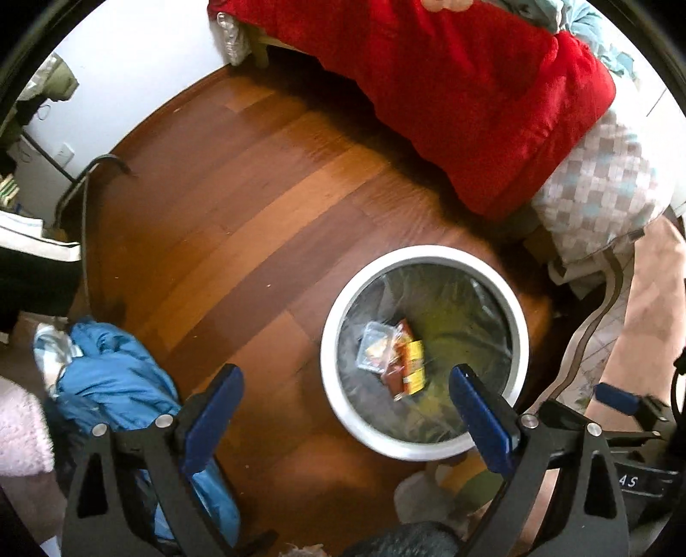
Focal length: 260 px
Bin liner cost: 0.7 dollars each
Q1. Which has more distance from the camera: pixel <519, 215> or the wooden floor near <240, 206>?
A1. the wooden floor near <240, 206>

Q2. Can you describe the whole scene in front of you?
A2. I'm looking down at a reddish-brown wooden floor in what looks like a bedroom, with my gripper's blue-padded fingers at the bottom of the view. A round bin with a white rim and a dark plastic liner holds a small clear container and some colourful wrappers. A bed with a red cover is at the top, and blue fabric is bunched up on the left.

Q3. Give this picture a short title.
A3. Lined bin on a bedroom floor

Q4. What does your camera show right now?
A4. I see a round white-rimmed bin with a dark liner and a few bits of packaging inside, standing on a wooden floor near a bed with a red cover.

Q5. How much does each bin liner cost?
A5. Each bin liner costs 0.7 dollars.

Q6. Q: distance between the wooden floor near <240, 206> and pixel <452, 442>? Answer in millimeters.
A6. 686 millimeters

